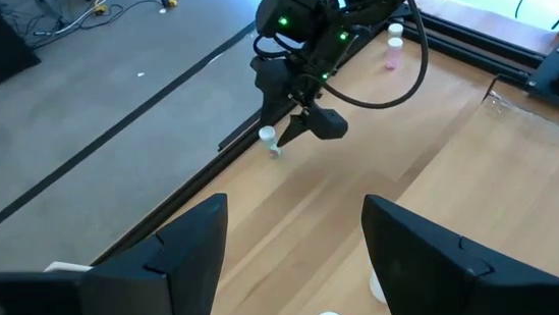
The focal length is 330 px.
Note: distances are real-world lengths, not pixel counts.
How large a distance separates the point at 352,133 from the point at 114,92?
6.293 ft

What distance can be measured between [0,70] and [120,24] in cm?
90.5

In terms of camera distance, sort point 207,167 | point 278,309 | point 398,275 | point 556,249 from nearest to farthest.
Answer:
point 398,275 < point 556,249 < point 278,309 < point 207,167

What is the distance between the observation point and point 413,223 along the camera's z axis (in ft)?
0.272

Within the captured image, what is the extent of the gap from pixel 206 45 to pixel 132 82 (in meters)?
0.543

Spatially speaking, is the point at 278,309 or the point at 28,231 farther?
the point at 28,231

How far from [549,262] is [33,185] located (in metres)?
2.136

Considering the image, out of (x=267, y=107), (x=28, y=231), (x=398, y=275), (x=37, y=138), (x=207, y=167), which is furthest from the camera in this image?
(x=37, y=138)

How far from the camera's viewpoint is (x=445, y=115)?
60.7 cm

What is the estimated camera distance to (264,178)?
0.578 m

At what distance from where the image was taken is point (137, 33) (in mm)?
2404

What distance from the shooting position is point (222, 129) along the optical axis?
1775 millimetres

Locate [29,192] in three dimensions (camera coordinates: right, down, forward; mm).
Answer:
(-1347, 187, 1695)

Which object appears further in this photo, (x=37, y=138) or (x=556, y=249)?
(x=37, y=138)

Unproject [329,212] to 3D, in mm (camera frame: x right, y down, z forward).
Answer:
(79, 88, 530)

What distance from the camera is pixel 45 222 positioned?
1.579 metres

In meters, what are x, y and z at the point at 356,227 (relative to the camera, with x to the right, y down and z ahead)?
(0.118, 0.108, 0.511)

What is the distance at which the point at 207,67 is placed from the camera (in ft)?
6.837

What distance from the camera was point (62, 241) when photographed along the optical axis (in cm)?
151.1

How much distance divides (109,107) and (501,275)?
2244mm

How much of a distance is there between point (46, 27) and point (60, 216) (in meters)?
1.803

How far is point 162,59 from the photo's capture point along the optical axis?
218.8 cm

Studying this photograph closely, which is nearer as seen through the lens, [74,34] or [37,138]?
[37,138]
